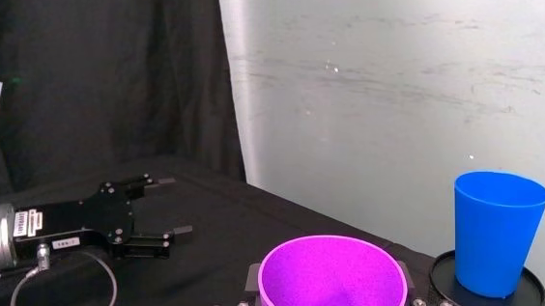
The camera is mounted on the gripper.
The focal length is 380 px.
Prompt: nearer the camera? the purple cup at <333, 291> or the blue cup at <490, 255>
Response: The purple cup.

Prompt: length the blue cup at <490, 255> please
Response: About 9.4 cm.

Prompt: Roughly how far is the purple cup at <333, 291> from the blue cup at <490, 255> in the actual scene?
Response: About 15.8 cm.

